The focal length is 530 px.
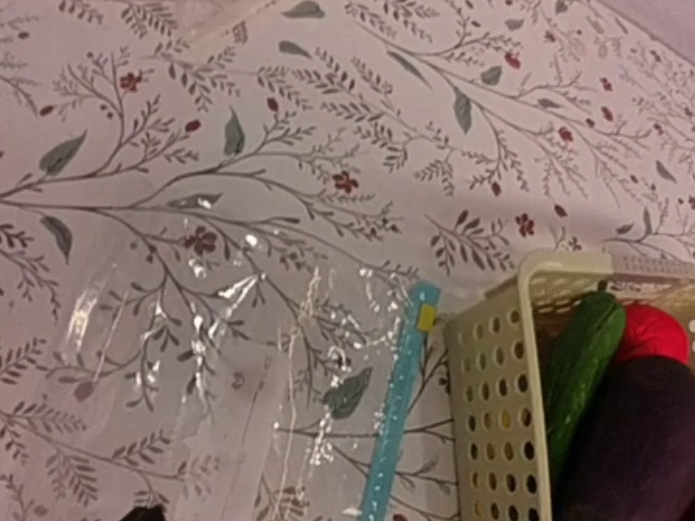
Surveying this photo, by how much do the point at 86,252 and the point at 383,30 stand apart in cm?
25.2

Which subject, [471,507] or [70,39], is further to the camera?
[70,39]

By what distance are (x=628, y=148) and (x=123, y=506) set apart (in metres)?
0.462

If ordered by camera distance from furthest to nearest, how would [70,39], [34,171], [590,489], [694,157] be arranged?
[694,157] > [70,39] > [34,171] > [590,489]

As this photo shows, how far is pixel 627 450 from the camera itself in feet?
0.645

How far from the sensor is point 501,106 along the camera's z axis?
1.227 ft

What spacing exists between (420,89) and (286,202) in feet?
0.444

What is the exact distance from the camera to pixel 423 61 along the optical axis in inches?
14.21

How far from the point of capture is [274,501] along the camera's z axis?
0.766 feet

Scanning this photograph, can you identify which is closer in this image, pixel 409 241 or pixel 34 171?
pixel 34 171

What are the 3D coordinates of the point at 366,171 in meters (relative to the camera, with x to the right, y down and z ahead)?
(0.011, -0.052, 0.311)

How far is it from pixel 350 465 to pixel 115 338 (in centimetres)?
13.0

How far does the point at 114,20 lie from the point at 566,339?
31.9 cm

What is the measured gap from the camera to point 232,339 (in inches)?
9.93

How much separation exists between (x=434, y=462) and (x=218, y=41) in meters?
0.280

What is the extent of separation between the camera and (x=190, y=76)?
0.292 m

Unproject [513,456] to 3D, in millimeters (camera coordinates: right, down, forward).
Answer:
(74, 87, 217)

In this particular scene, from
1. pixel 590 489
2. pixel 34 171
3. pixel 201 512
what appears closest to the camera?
pixel 590 489

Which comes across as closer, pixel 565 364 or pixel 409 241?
pixel 565 364

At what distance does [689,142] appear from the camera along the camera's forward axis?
472 mm

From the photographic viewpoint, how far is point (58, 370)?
0.715ft

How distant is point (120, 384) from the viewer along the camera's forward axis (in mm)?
227

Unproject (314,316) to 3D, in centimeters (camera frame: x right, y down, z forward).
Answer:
(-1.7, 2.9, 27.1)
